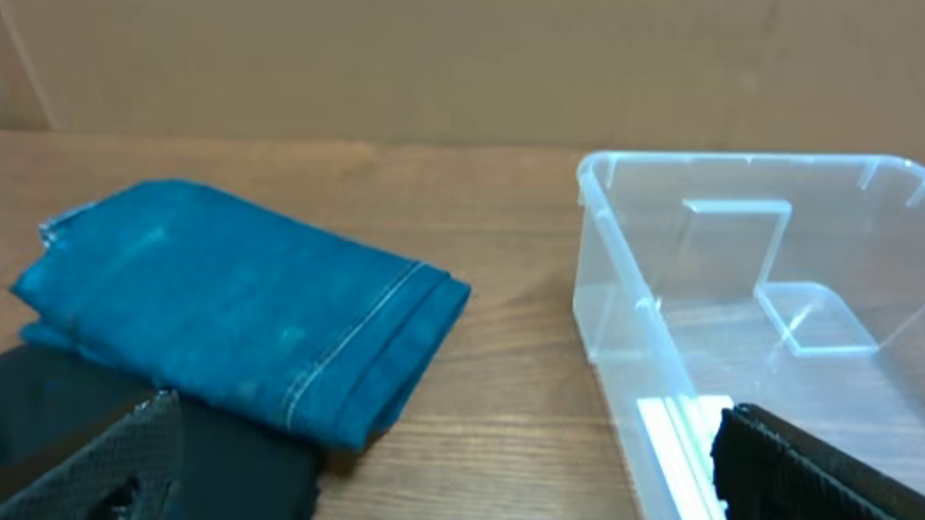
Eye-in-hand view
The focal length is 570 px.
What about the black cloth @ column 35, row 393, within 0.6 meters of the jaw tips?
Yep

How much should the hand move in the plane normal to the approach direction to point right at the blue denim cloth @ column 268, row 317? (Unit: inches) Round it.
Go 5 inches to the left and 6 inches down.

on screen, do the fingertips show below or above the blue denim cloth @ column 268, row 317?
The fingertips appear below the blue denim cloth @ column 268, row 317 in the image.

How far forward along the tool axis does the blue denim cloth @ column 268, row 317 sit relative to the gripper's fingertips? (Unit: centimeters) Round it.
Roughly 25 centimeters ahead of the tips.

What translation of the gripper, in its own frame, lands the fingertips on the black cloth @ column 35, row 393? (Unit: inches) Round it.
Measured from the fingertips in the gripper frame, the black cloth @ column 35, row 393 lies 10 inches to the left, 7 inches down and 8 inches forward.

